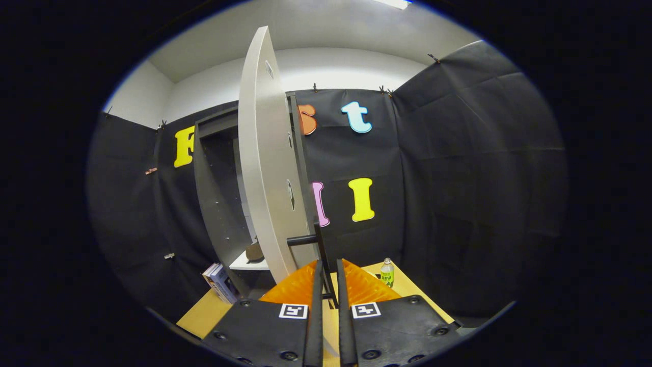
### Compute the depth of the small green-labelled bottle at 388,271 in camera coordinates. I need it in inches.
24.7 inches

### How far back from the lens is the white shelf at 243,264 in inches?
19.3 inches

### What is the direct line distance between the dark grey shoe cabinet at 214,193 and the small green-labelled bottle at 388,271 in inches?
31.5 inches

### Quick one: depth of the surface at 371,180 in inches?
42.3 inches

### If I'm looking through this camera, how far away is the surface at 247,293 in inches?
19.6 inches

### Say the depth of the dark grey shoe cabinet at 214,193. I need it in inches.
19.9 inches

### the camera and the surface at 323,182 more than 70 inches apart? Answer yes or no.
no

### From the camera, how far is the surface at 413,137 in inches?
37.1 inches

